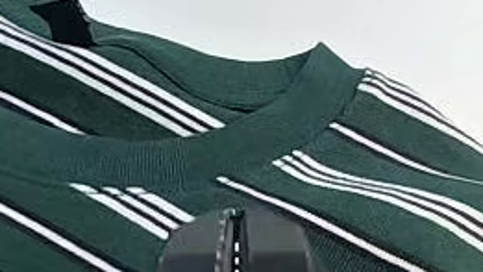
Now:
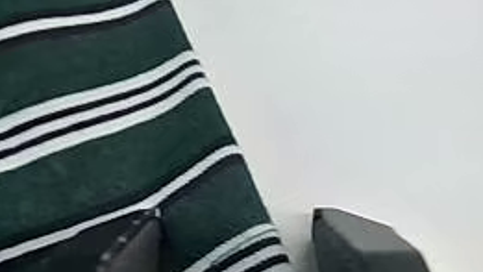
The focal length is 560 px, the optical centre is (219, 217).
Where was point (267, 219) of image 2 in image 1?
out of view
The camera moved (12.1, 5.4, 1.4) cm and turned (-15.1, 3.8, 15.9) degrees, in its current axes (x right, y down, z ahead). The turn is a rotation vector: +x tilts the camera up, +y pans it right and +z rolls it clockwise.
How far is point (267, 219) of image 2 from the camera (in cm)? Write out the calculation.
Match in image 1: out of view, so can't triangulate
Depth ≈ 9.8 cm
